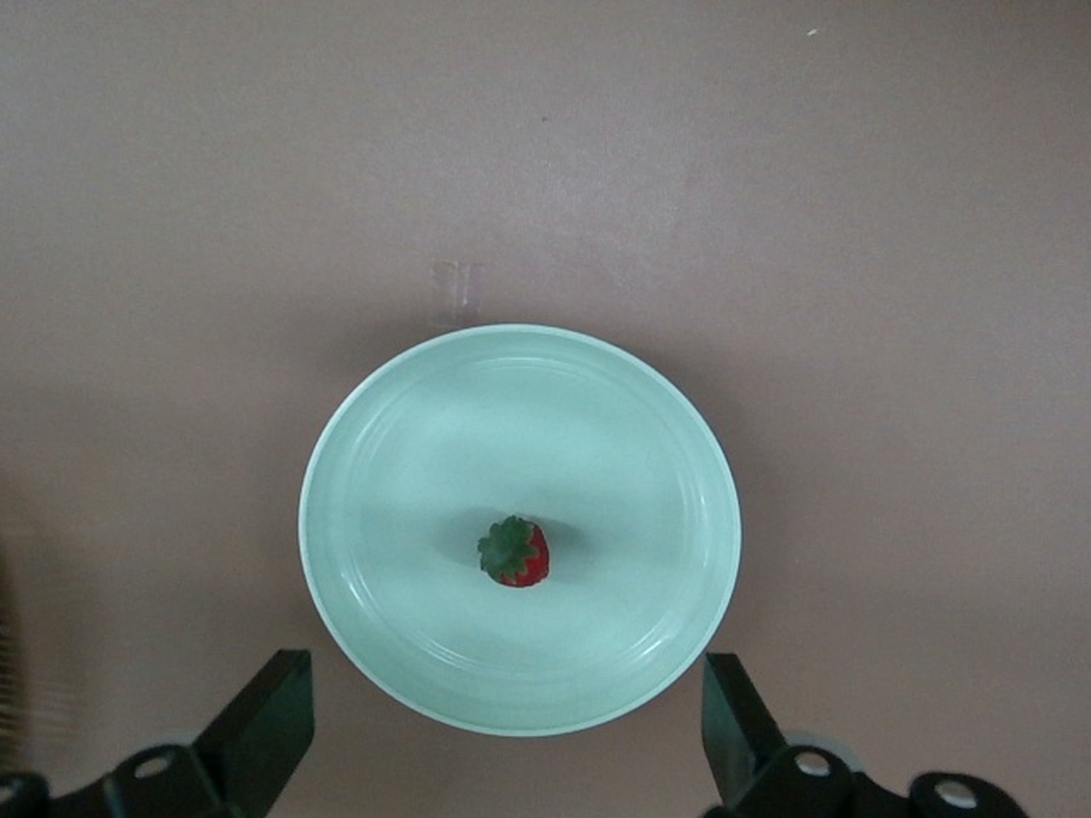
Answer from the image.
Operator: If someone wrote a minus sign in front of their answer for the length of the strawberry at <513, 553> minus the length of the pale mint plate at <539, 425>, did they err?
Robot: No
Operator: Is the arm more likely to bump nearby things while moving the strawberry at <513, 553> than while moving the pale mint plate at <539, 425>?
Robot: No
